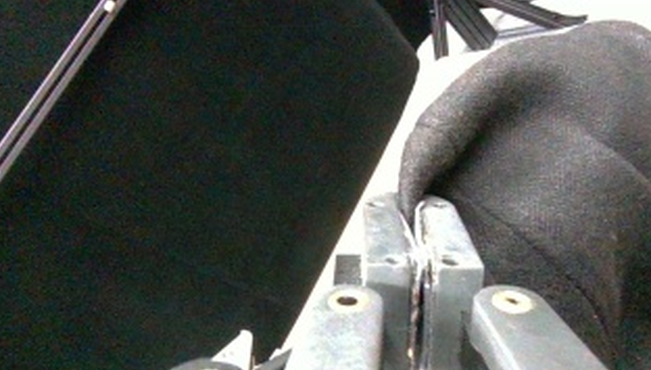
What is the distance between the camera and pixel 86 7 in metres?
1.05

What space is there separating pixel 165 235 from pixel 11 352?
42.1cm

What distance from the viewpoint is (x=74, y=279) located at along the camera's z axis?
44.48 inches

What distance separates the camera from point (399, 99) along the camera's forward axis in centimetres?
155.8

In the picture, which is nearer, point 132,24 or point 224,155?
point 132,24

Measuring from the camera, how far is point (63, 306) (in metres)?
1.13

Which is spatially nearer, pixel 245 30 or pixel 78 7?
pixel 78 7

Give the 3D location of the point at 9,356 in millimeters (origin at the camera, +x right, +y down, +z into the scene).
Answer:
(-729, 398, 1098)

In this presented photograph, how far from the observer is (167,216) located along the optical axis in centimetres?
121.5

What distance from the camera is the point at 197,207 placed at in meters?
1.25

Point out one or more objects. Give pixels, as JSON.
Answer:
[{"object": "cloth", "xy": [591, 178]}]

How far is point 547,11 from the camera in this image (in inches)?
55.82

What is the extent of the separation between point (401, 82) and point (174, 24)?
0.75 meters

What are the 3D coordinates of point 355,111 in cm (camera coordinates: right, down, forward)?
(10.1, -23.4, 146.7)

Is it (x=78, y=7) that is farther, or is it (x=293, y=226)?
(x=293, y=226)

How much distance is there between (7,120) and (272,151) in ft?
2.00

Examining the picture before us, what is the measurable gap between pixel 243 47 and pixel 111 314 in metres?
0.77

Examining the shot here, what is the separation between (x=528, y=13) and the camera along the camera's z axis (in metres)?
1.45
